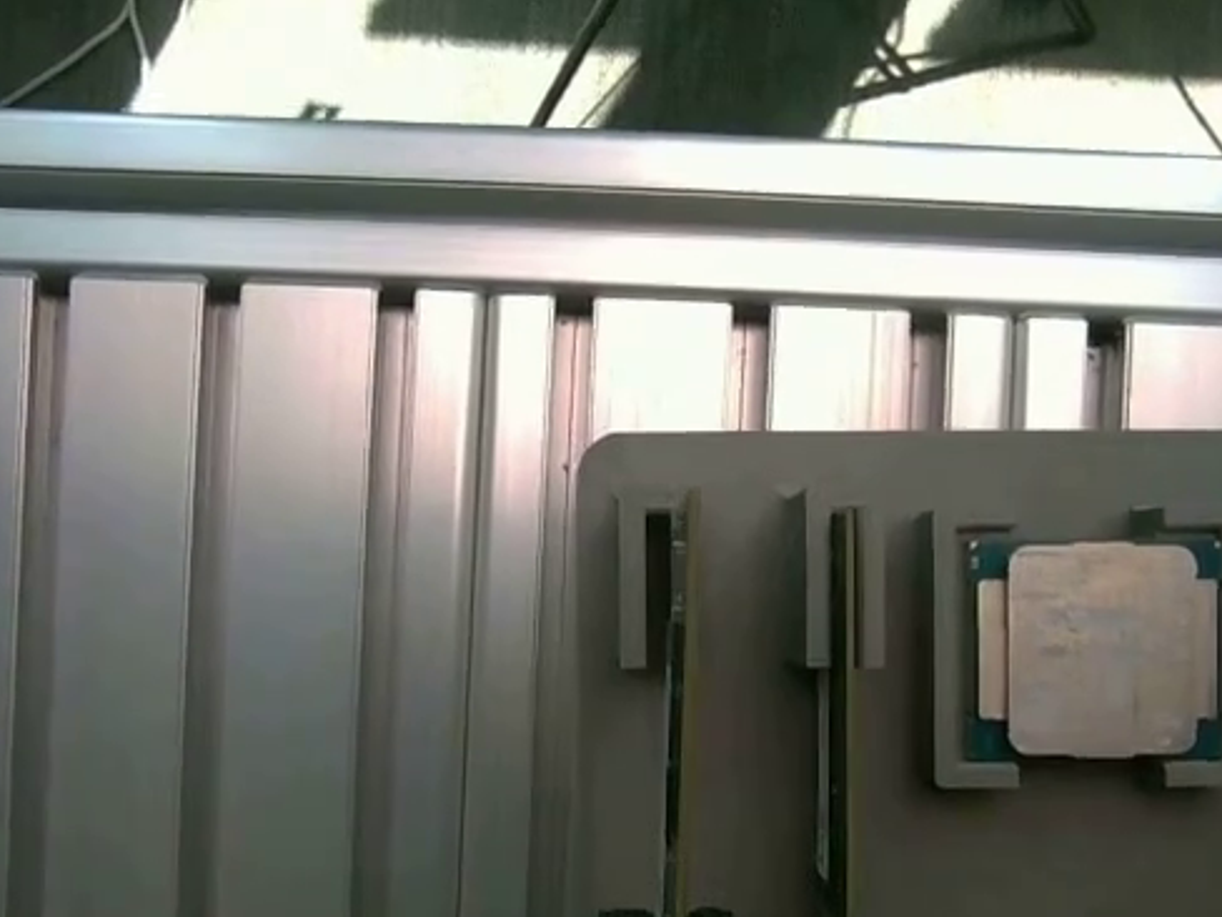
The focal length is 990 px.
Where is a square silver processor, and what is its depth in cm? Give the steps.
Position in the image: (1110, 620)
Opposite edges: (1110, 542), (1110, 757)
Apparent size = 757 - 542 = 215 px
Real size ≈ 4.3 cm
Distance = focal length × real size / apparent size = 990 × 4.3 / 215 = 19.8 cm
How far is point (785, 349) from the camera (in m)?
0.220
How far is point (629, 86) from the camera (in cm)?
105.0
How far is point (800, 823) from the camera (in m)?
0.211
